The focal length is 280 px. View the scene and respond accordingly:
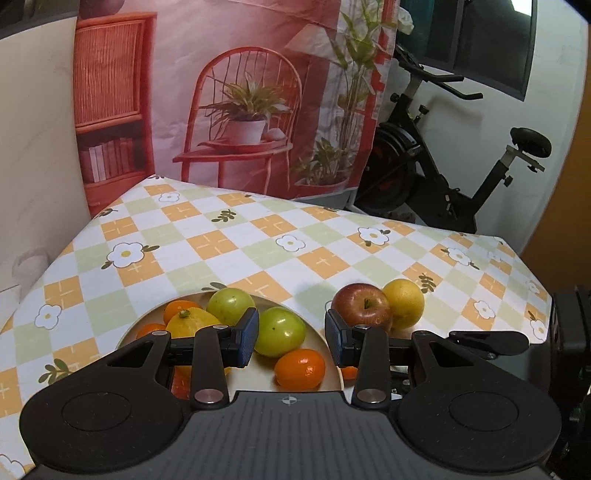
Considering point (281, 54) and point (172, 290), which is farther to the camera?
point (281, 54)

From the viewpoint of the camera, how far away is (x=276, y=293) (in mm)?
322

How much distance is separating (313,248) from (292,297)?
0.109 meters

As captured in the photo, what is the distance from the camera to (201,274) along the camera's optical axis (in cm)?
32.7

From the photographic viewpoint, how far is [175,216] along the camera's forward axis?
0.424 meters

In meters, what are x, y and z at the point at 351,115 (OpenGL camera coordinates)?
(0.267, 0.585, -1.085)

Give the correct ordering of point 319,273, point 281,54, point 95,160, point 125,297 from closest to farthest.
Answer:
point 125,297 → point 319,273 → point 95,160 → point 281,54

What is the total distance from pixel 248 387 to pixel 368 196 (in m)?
1.417

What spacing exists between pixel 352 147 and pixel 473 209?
63.6 centimetres

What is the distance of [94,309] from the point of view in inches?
9.74

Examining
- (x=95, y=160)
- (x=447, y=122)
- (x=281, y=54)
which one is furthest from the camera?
(x=447, y=122)

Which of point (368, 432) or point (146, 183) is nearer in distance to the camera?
point (368, 432)

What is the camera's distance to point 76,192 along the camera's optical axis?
0.772 meters

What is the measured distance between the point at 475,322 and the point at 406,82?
1.290 meters

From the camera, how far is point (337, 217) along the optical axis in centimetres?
50.2

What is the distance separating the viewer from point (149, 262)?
32.5cm

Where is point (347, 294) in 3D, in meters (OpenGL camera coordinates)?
(0.055, -0.043, -0.261)

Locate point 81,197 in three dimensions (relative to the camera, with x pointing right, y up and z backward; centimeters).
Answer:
(-76.9, 19.2, -79.7)

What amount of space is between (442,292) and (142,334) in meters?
0.389

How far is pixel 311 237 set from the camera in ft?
1.418

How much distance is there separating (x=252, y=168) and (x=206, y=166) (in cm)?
17.5

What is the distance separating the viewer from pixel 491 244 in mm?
528

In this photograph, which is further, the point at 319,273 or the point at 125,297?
the point at 319,273
